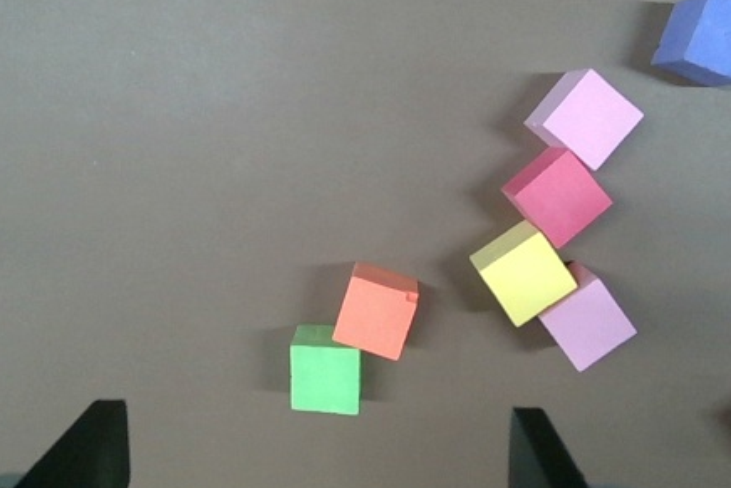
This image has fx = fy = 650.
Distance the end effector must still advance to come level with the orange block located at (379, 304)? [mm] About 382 mm along the axis.
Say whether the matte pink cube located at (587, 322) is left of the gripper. no
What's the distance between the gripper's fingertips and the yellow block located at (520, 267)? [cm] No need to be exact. The yellow block located at (520, 267) is 41 cm away.
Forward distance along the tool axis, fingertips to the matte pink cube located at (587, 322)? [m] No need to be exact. I'd say 0.38 m.
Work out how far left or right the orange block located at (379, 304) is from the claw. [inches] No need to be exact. 1 in to the right or so.
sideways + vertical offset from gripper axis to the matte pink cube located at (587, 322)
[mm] The sideways and vertical offset from the gripper's axis to the matte pink cube located at (587, 322) is 202 mm to the right and 80 mm down.
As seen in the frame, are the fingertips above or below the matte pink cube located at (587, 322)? The fingertips appear below the matte pink cube located at (587, 322) in the frame.
